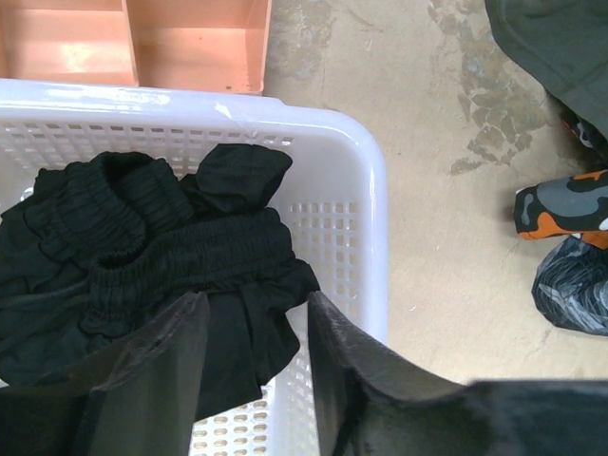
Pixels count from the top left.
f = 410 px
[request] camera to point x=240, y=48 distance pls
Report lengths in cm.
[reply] 31.0 centimetres.
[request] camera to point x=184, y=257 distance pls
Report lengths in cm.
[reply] 22.8 centimetres.
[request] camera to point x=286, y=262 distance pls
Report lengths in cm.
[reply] 25.5 centimetres.
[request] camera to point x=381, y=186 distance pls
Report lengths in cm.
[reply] 23.6 centimetres.
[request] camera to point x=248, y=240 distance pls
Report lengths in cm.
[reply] 24.6 centimetres.
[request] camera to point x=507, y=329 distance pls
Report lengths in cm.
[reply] 39.8 centimetres.
